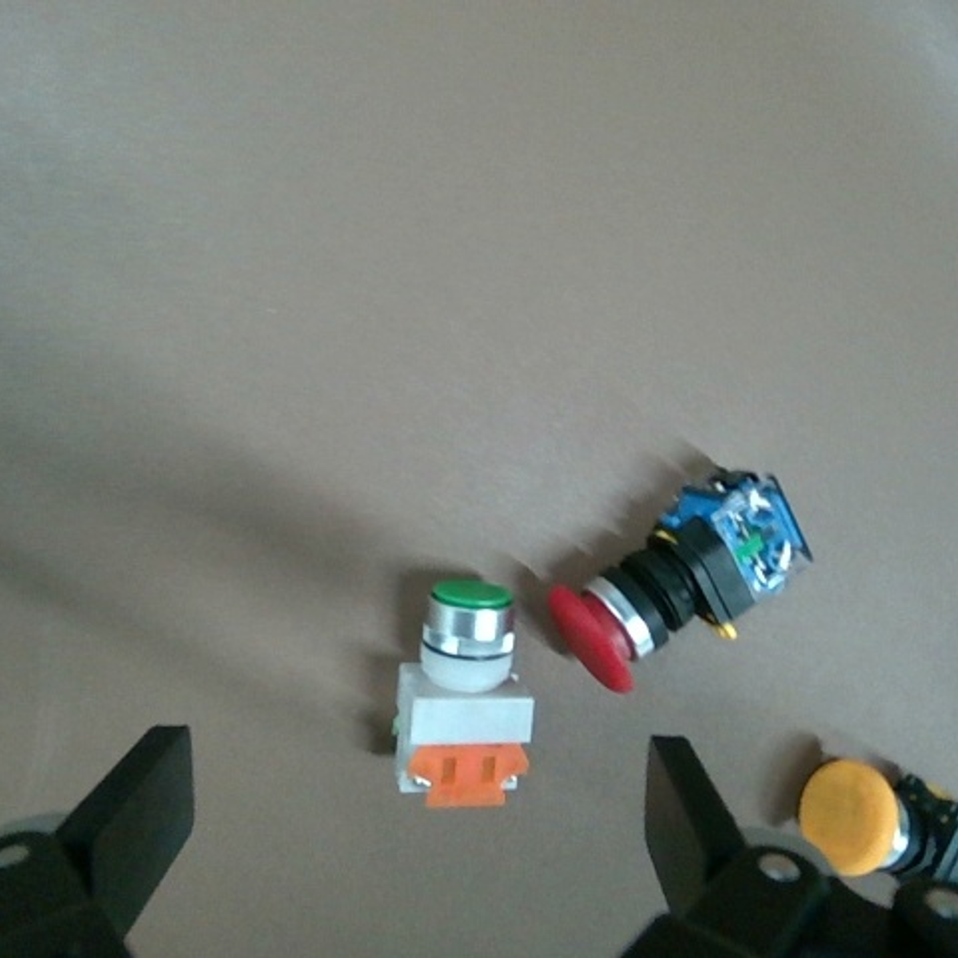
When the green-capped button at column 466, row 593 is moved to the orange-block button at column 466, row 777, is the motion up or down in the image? down
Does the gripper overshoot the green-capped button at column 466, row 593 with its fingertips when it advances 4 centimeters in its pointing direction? nope
